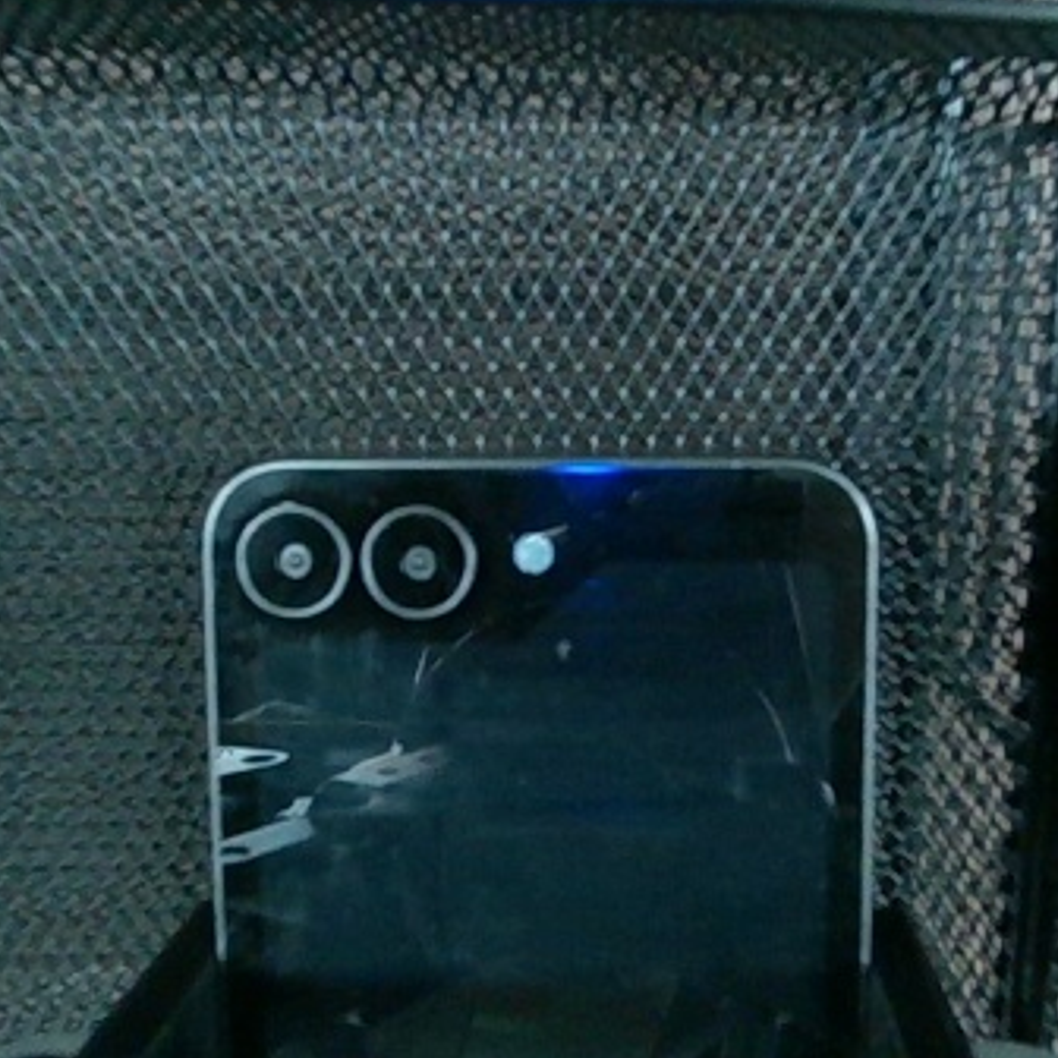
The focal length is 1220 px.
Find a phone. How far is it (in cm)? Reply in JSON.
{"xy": [543, 713], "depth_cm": 13.5}
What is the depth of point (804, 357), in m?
0.265
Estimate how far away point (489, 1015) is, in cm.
13.8
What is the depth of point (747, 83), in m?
0.130
